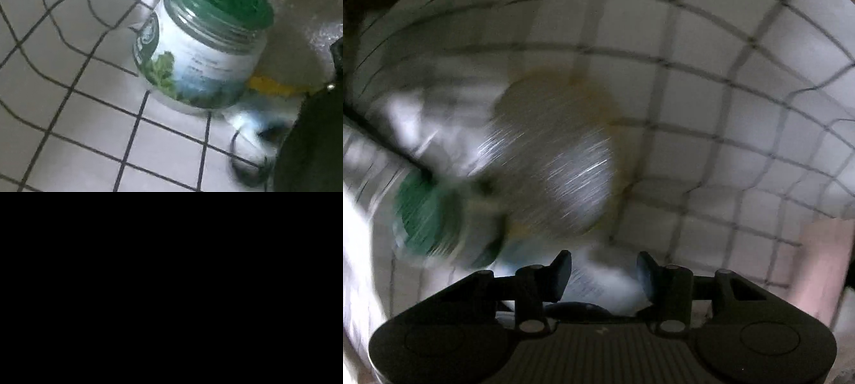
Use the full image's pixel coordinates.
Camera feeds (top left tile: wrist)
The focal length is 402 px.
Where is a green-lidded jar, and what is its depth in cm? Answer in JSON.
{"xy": [203, 44], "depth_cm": 22.8}
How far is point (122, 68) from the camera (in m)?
0.274
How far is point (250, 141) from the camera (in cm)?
28.5
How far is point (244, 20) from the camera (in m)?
0.227
